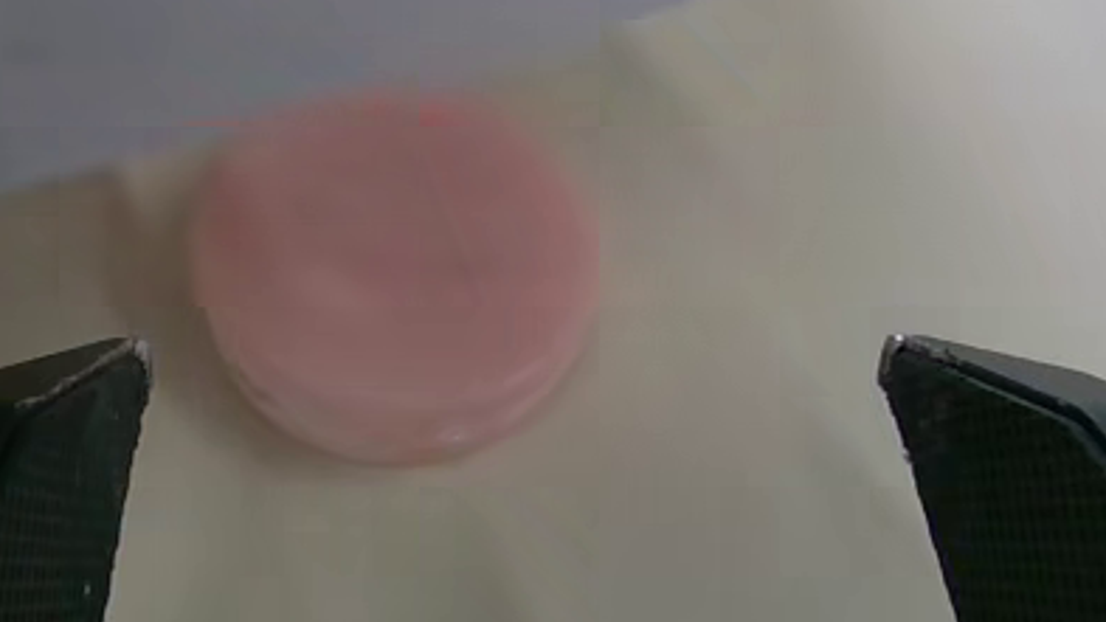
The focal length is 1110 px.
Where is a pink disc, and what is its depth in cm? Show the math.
Pixel: (398, 268)
Edges: (195, 281), (595, 281)
Apparent span = 595 - 195 = 400 px
True span ≈ 5.6 cm
Depth = focal length × true span / apparent span = 1110 × 5.6 / 400 = 15.5 cm
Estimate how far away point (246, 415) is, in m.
0.14
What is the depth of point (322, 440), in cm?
14.2
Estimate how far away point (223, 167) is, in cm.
16.3
